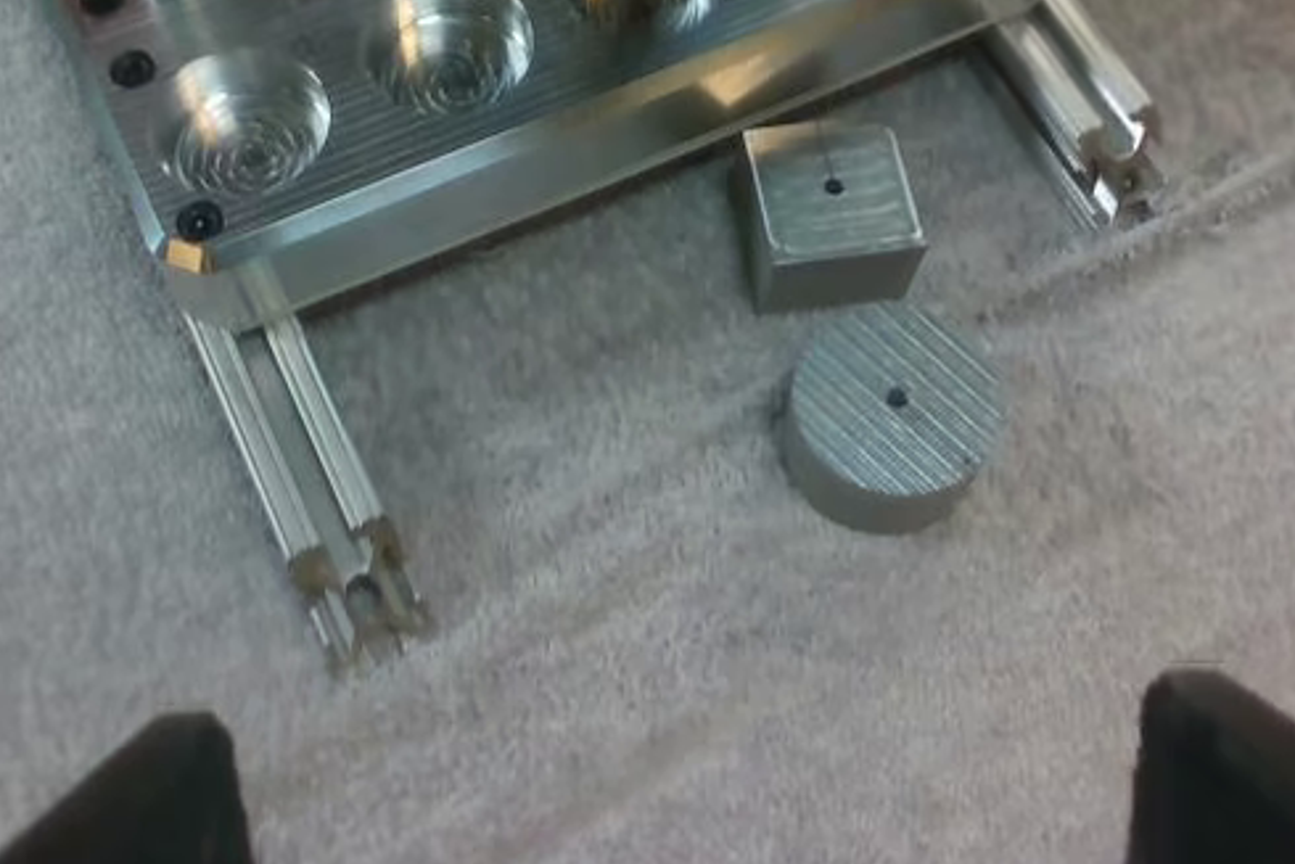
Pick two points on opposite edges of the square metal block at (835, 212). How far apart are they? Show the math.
Real size ~ 4.2 cm
Edge pixels: (744, 224), (912, 203)
Apparent size = sqrt((912 - 744)**2 + (224 - 203)**2) = 169 px
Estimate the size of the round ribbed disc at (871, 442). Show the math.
Real size ~ 5.3 cm
Edge pixels: (824, 514), (947, 330)
Apparent size = sqrt((947 - 824)**2 + (514 - 330)**2) = 221 px
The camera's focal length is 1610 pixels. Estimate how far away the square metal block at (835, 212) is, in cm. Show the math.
Depth = focal length * real size / apparent size = 1610 * 4.2 / 169 = 40.0 cm
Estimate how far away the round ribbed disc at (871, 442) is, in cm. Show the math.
Depth = focal length * real size / apparent size = 1610 * 5.3 / 221 = 38.6 cm
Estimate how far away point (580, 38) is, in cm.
38.7
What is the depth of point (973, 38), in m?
0.445
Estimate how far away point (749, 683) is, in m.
0.374
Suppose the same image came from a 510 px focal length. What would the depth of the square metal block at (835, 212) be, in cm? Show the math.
Depth = focal length * real size / apparent size = 510 * 4.2 / 169 = 12.7 cm
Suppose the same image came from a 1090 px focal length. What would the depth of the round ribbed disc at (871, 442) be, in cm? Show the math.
Depth = focal length * real size / apparent size = 1090 * 5.3 / 221 = 26.1 cm
